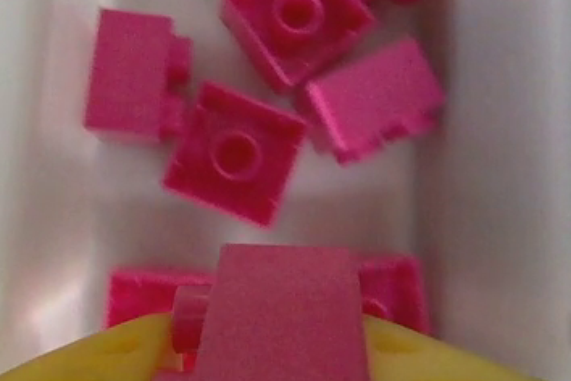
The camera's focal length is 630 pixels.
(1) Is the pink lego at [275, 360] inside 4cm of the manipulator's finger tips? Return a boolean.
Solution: True
